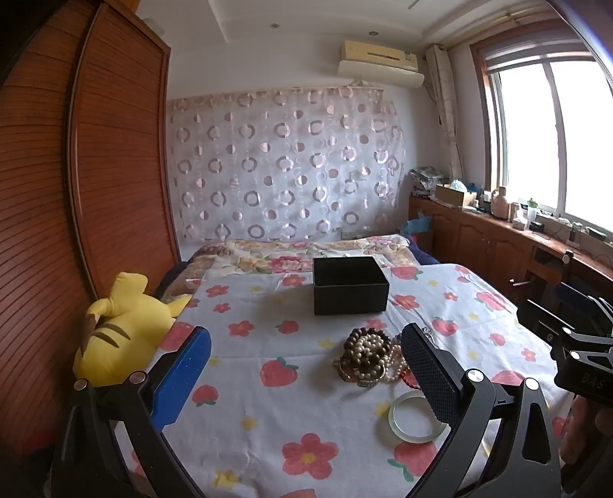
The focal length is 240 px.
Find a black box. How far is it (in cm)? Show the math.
Position in the image: (349, 286)
Edges: (313, 286), (388, 284)
Span in pixels = √((388 - 313)² + (286 - 284)²) = 75 px
Actual span ≈ 12.3 cm
Depth = focal length · actual span / span in pixels = 240 · 12.3 / 75 = 39.4 cm
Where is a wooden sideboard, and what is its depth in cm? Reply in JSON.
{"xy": [482, 243], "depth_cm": 130.8}
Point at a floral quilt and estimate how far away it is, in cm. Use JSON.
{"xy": [226, 258], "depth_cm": 127.7}
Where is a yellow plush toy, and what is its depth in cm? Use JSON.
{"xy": [115, 348], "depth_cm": 39.5}
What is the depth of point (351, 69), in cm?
159.3
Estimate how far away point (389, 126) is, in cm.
194.0
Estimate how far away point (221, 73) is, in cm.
161.9
